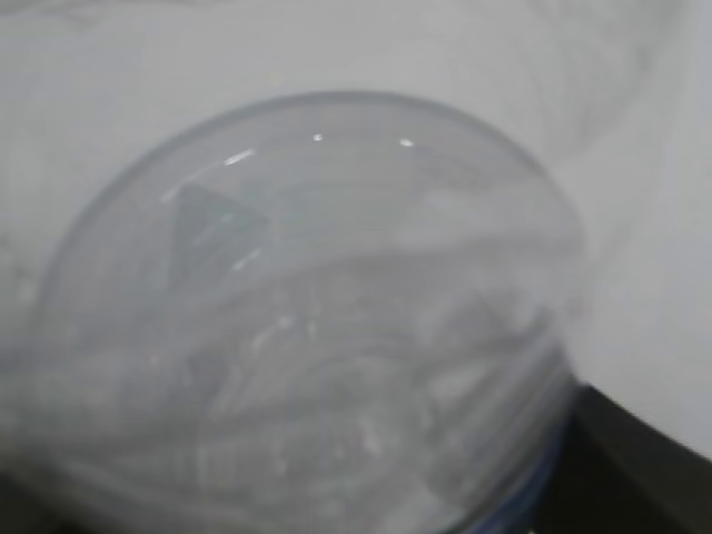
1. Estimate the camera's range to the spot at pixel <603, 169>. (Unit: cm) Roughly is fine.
23 centimeters
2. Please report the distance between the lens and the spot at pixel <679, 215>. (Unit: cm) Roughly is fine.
20 centimeters
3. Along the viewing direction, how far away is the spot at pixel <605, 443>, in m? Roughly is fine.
0.08 meters
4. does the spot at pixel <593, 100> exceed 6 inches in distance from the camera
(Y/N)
Y
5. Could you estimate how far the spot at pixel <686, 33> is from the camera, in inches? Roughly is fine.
11 inches
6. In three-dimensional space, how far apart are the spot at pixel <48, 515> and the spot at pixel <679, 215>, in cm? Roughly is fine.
21 centimeters
